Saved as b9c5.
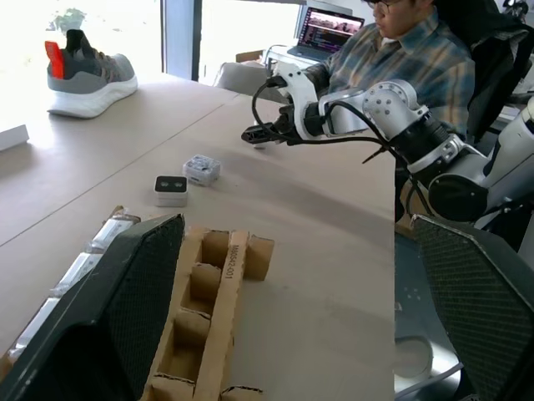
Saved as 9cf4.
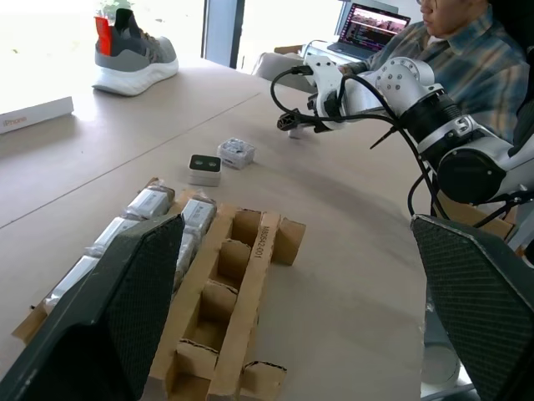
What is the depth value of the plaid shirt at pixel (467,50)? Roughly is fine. 94 cm
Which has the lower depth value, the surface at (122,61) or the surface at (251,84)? The surface at (122,61)
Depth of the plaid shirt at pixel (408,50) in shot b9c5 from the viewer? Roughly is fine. 100 cm
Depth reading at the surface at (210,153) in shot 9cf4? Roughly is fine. 47 cm
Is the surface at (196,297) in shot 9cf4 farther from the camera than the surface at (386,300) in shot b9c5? No
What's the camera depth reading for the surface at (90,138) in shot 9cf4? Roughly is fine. 44 cm
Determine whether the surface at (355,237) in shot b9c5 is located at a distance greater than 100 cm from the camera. No
